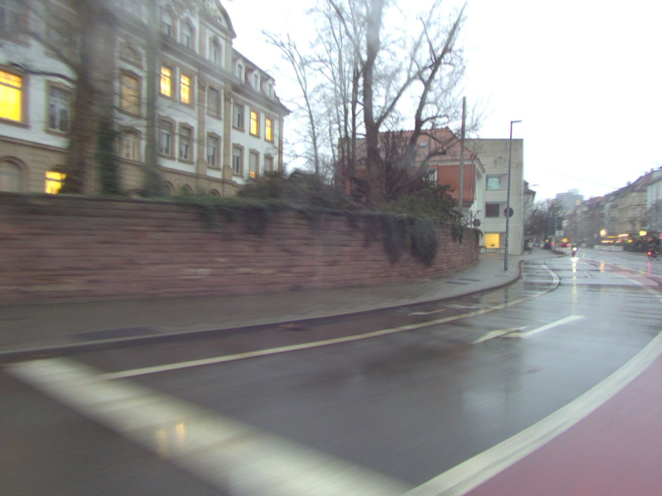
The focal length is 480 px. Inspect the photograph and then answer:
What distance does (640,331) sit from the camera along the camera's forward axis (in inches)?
351

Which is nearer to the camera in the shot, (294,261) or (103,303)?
(103,303)

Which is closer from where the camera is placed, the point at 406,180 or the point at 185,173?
the point at 406,180

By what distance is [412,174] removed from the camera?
1007 inches

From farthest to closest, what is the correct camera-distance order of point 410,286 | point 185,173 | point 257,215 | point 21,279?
point 185,173, point 410,286, point 257,215, point 21,279

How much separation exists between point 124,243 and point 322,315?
16.5ft

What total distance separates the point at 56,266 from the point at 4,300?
3.92 feet

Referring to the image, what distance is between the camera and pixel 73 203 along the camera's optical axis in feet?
34.6

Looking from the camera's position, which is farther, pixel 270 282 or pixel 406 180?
pixel 406 180

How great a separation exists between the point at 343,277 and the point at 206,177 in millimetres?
27448

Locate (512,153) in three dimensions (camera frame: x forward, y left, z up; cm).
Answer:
(5863, -2192, 1108)

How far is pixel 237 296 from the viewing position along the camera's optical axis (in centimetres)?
1246

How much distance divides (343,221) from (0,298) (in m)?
9.33

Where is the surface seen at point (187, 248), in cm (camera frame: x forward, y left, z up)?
(1198, 361, -2)

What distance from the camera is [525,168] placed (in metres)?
66.2

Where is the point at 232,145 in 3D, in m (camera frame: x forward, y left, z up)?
(44.77, 9.21, 9.25)

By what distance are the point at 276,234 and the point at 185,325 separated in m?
5.30

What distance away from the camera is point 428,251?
745 inches

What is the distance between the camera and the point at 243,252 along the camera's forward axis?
12843 millimetres

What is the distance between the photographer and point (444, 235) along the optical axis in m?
21.5

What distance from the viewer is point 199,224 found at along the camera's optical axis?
12.1 m

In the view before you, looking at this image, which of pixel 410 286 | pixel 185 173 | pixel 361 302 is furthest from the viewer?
pixel 185 173

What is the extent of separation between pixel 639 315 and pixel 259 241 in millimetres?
9332
